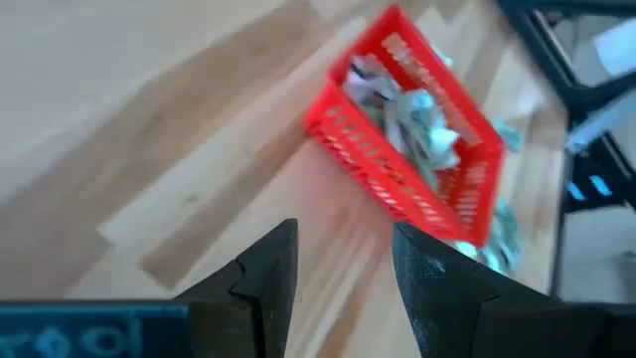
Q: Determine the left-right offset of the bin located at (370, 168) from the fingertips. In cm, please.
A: right: 2.3 centimeters
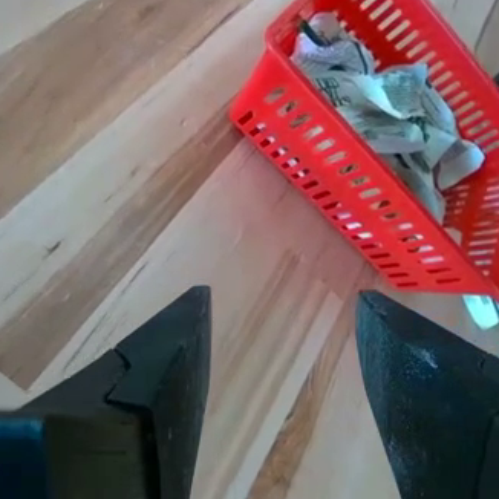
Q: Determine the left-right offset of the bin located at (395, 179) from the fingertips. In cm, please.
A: right: 4.7 centimeters
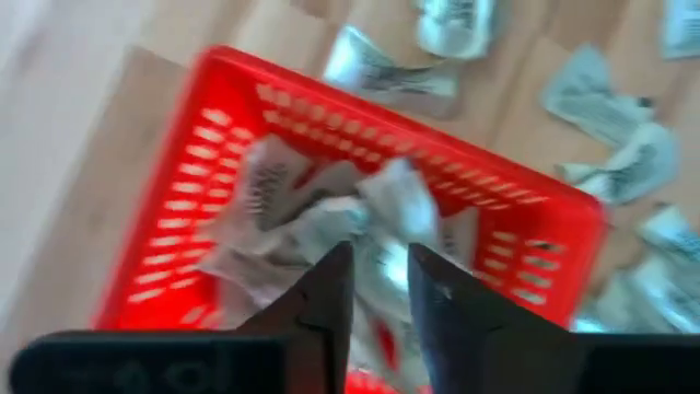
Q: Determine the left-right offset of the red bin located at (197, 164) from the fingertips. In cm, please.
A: left: 6.6 centimeters
